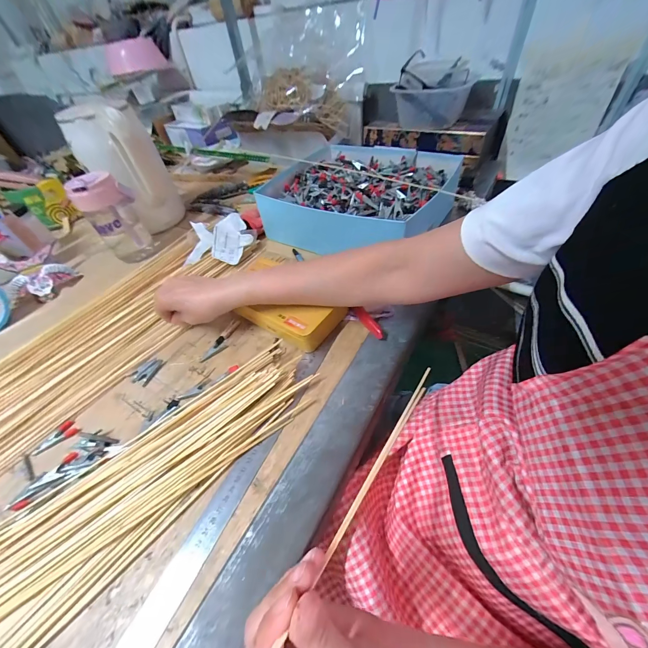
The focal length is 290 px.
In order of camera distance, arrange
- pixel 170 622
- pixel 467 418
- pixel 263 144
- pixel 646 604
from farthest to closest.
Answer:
1. pixel 263 144
2. pixel 467 418
3. pixel 170 622
4. pixel 646 604

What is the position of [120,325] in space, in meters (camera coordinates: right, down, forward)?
(-0.320, 0.002, 0.454)

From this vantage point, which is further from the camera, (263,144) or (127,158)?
(263,144)

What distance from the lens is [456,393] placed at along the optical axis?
374 millimetres

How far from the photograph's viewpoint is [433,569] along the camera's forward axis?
0.965 ft

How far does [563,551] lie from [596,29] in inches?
34.64

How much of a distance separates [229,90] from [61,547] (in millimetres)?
1292

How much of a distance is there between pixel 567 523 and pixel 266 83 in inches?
42.06

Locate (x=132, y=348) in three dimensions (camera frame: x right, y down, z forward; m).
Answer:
(-0.288, 0.037, 0.434)

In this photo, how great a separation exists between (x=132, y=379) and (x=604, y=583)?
1.648ft

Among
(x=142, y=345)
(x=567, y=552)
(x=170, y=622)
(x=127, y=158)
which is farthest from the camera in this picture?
(x=127, y=158)

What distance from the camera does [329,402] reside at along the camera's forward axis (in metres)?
0.35

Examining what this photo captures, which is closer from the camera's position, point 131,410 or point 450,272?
point 450,272

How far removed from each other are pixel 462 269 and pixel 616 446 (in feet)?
0.58

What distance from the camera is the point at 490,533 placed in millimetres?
269

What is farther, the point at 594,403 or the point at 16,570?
the point at 16,570

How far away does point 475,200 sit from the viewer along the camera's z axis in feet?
1.95

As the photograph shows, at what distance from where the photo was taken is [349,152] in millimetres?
668

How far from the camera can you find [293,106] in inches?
29.85

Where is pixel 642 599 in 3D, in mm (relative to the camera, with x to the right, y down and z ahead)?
(181, 157, 164)

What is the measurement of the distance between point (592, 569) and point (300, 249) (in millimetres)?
538

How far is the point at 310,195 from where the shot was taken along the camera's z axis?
53.6cm

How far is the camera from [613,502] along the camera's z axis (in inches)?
6.84
